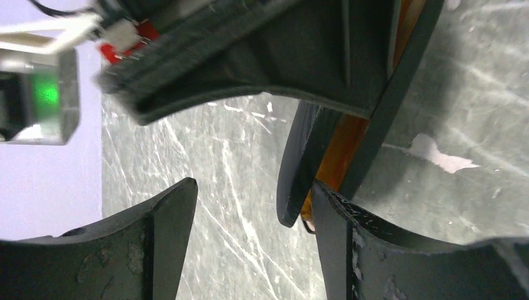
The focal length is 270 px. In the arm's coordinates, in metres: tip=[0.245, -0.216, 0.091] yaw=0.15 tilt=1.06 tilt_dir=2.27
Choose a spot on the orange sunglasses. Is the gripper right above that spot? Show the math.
Orange sunglasses: pixel (337, 156)
Spot straight below the gripper: (279, 178)
Gap right in the picture ≈ 0.034 m
Gap up in the picture ≈ 0.016 m
Picture right, in the arm's axes = (cos(yaw), sin(yaw)) = (cos(0.15), sin(0.15)) = (0.989, 0.149)
Picture up, in the arm's axes = (-sin(yaw), cos(yaw)) = (-0.149, 0.989)
Move = gap right * picture right + gap up * picture up = 0.034 * (0.989, 0.149) + 0.016 * (-0.149, 0.989) = (0.031, 0.021) m
Target = tip + move = (0.245, -0.216) + (0.031, 0.021) = (0.276, -0.195) m
Length of the move = sqrt(0.031^2 + 0.021^2) = 0.037 m
Lined up (within 0.02 m)? 0.037 >= 0.02, so no
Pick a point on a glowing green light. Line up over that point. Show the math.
Glowing green light: pixel (47, 94)
Spot straight below the gripper: (279, 178)
Gap right in the picture ≈ -0.037 m
Gap up in the picture ≈ 0.043 m
Picture right, in the arm's axes = (cos(yaw), sin(yaw)) = (cos(0.15), sin(0.15)) = (0.989, 0.149)
Picture up, in the arm's axes = (-sin(yaw), cos(yaw)) = (-0.149, 0.989)
Move = gap right * picture right + gap up * picture up = -0.037 * (0.989, 0.149) + 0.043 * (-0.149, 0.989) = (-0.043, 0.037) m
Target = tip + move = (0.245, -0.216) + (-0.043, 0.037) = (0.202, -0.179) m
Length of the move = sqrt((-0.043)^2 + 0.037^2) = 0.057 m
Lined up before the move (within 0.02 m)? 0.057 >= 0.02, so no
